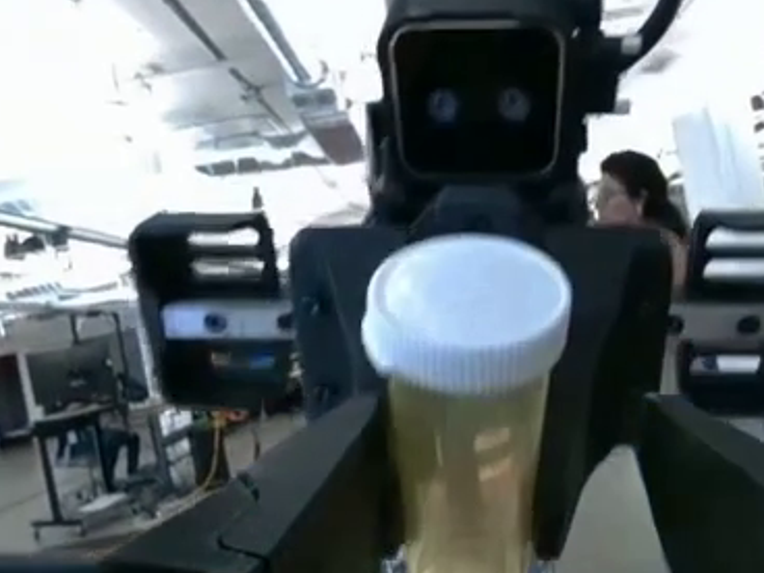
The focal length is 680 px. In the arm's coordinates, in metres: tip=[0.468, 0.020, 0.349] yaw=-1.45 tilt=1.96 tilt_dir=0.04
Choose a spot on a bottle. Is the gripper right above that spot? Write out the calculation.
Bottle: pixel (476, 428)
Where the gripper would land: (533, 452)
Error right in the image ≈ -0.008 m
Error up in the image ≈ -0.009 m (measured parallel to the ground, though from here the point appears above the landing spot)
Image right, in the arm's axes = (cos(yaw), sin(yaw)) = (cos(-1.45), sin(-1.45)) = (0.121, -0.993)
Image up, in the arm's axes = (-sin(yaw), cos(yaw)) = (0.993, 0.121)
Move = error right · image right + error up · image up = -0.008 · (0.121, -0.993) + (-0.009) · (0.993, 0.121) = (-0.010, 0.007) m
Target = tip + move = (0.468, 0.020) + (-0.010, 0.007) = (0.458, 0.027) m
Distance to move = √((-0.010)² + 0.007²) = 0.012 m
Lined up (within 0.02 m)? 0.012 < 0.02, so yes
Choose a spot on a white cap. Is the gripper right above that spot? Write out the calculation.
White cap: pixel (464, 333)
Where the gripper would land: (533, 452)
Error right in the image ≈ -0.006 m
Error up in the image ≈ -0.019 m (measured parallel to the ground, though from here the point appears above the landing spot)
Image right, in the arm's axes = (cos(yaw), sin(yaw)) = (cos(-1.45), sin(-1.45)) = (0.121, -0.993)
Image up, in the arm's axes = (-sin(yaw), cos(yaw)) = (0.993, 0.121)
Move = error right · image right + error up · image up = -0.006 · (0.121, -0.993) + (-0.019) · (0.993, 0.121) = (-0.020, 0.004) m
Target = tip + move = (0.468, 0.020) + (-0.020, 0.004) = (0.448, 0.024) m
Distance to move = √((-0.020)² + 0.004²) = 0.02040 m
Lined up (within 0.02 m)? 0.02040 ≥ 0.02, so no
